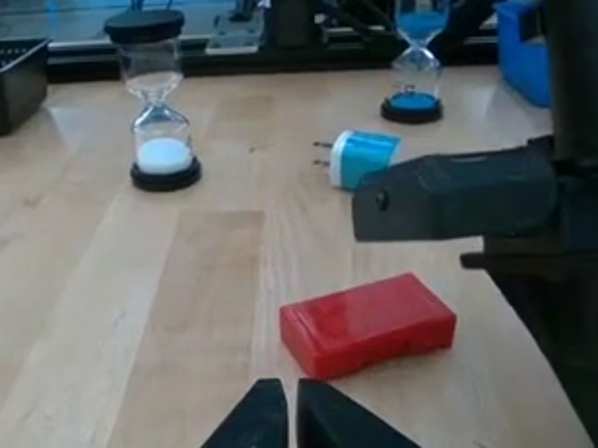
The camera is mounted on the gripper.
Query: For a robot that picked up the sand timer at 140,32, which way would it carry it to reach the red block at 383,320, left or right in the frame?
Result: right
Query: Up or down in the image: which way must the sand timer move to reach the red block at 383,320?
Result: down
